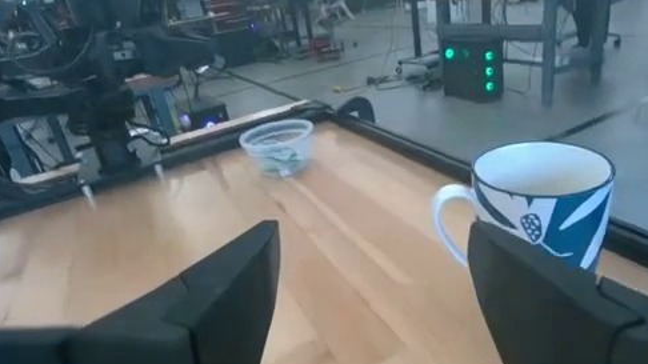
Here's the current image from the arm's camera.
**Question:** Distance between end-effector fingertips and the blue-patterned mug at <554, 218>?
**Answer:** 18.8 centimetres.

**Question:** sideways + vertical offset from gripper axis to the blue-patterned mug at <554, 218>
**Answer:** 11.7 centimetres to the right; 5.7 centimetres down.

